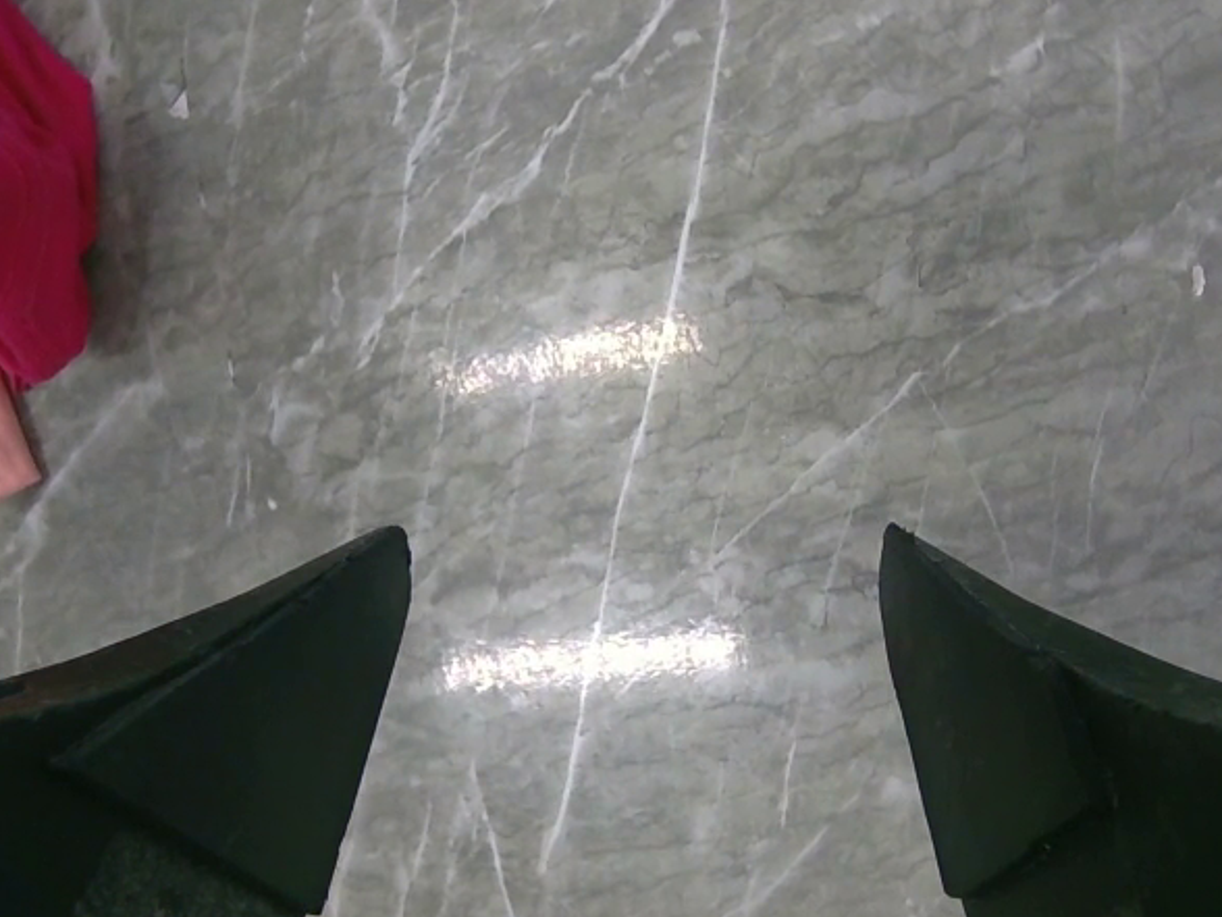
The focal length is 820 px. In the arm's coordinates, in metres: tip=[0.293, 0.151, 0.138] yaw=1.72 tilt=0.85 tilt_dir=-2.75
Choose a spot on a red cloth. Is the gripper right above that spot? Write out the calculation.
Red cloth: at (40, 100)
Where the gripper would land: (757, 485)
Offset right in the image ≈ -0.281 m
Offset up in the image ≈ 0.145 m
Image right, in the arm's axes = (cos(yaw), sin(yaw)) = (cos(1.72), sin(1.72)) = (-0.149, 0.989)
Image up, in the arm's axes = (-sin(yaw), cos(yaw)) = (-0.989, -0.149)
Move = offset right × image right + offset up × image up = -0.281 × (-0.149, 0.989) + 0.145 × (-0.989, -0.149) = (-0.102, -0.300) m
Goal = tip + move = (0.293, 0.151) + (-0.102, -0.300) = (0.191, -0.149) m
Length of the move = √((-0.102)² + (-0.300)²) = 0.317 m
Lined up (within 0.02 m)? 0.317 ≥ 0.02, so no
